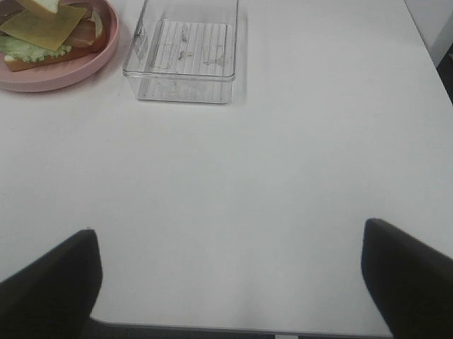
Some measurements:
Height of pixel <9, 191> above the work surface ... 0.0 cm
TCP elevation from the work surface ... 21.1 cm
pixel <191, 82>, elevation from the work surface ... 3.7 cm
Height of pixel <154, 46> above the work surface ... 0.0 cm
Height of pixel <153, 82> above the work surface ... 3.2 cm
